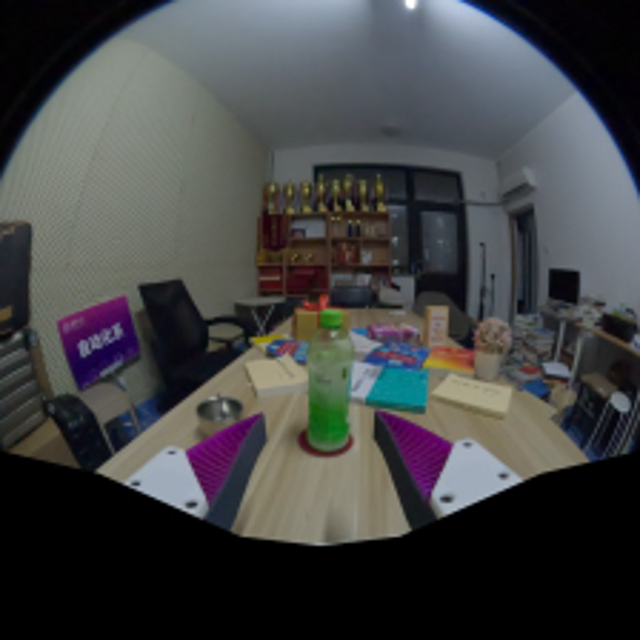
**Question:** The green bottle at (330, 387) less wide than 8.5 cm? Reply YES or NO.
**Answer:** YES

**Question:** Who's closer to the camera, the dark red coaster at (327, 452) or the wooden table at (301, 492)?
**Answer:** wooden table

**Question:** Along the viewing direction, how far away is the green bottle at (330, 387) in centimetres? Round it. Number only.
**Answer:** 31

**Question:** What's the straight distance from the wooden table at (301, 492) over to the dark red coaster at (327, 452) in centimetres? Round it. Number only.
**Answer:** 9

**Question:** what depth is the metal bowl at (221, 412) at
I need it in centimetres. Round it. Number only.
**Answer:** 35

